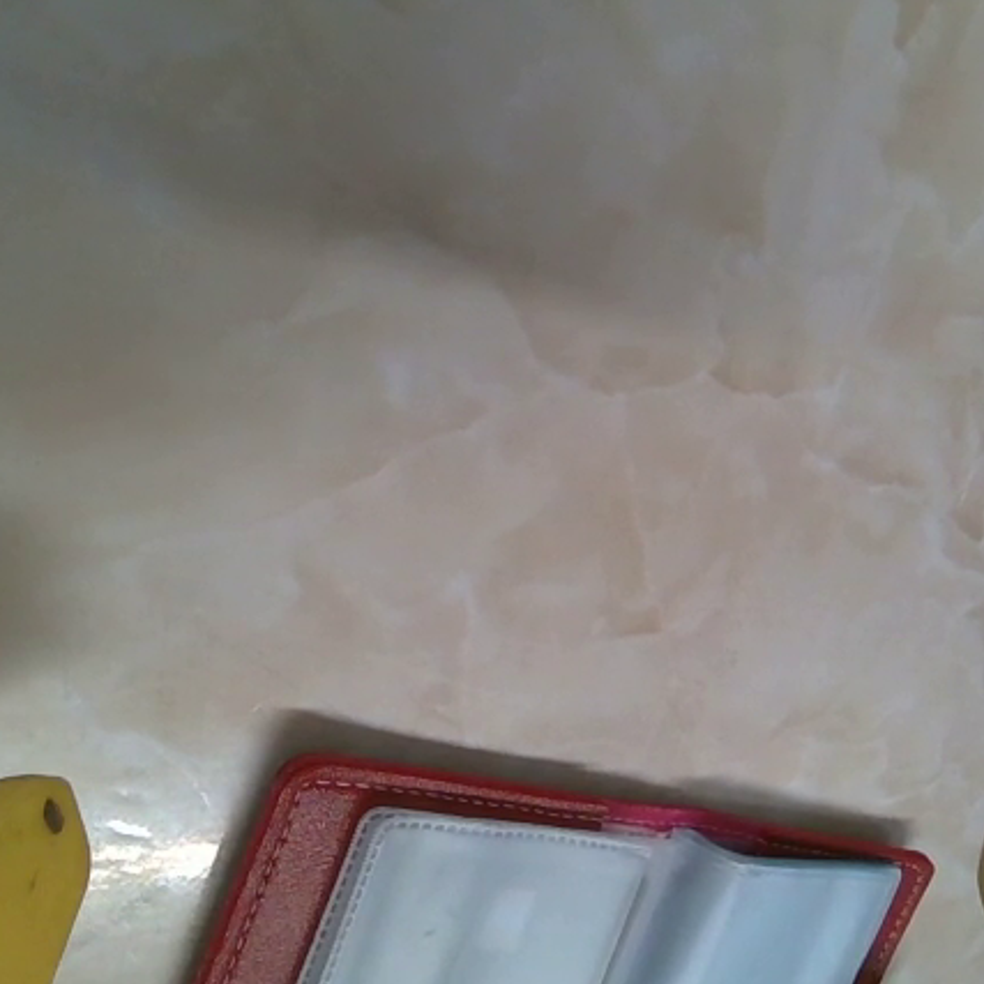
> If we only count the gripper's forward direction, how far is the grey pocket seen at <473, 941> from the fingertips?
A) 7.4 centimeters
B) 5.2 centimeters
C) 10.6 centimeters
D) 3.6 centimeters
D
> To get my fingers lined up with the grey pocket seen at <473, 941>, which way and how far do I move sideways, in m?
left: 0.010 meters
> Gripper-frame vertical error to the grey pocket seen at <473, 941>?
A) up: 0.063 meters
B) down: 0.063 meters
B
